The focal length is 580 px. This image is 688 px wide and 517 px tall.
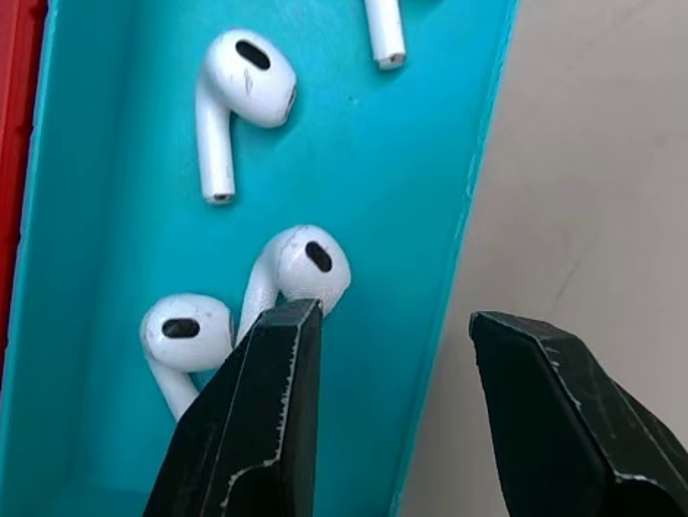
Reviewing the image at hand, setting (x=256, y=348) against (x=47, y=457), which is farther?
(x=47, y=457)

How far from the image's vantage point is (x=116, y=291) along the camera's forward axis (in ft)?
0.388

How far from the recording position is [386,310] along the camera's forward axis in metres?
0.119

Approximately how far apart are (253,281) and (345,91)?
43mm

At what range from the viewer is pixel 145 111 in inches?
4.61

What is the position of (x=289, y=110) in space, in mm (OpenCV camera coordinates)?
(-11, -30, 118)

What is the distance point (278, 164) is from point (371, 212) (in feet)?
0.070

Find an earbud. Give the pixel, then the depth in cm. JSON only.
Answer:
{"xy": [297, 265], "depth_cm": 10.8}

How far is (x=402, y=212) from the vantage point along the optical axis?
0.119 m

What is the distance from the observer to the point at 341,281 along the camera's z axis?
113mm

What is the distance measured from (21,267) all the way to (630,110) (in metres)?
0.115

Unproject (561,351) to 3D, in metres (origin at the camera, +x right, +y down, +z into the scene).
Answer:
(0.029, 0.012, 0.076)

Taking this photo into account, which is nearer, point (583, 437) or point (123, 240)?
point (583, 437)

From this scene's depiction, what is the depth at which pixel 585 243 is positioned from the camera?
0.384ft

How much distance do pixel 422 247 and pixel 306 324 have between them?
3.7cm

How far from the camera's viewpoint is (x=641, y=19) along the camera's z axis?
0.378ft

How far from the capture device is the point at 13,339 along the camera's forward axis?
0.091m
